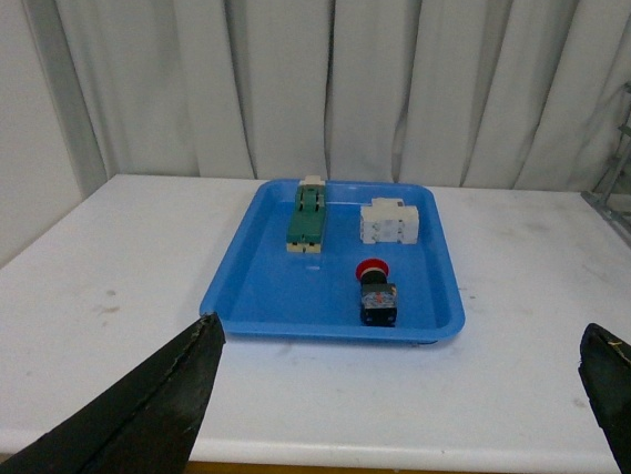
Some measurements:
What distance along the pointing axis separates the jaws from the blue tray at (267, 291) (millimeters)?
326 millimeters
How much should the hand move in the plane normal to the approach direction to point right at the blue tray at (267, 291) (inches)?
Left: 4.2 inches, then down: 9.8 inches
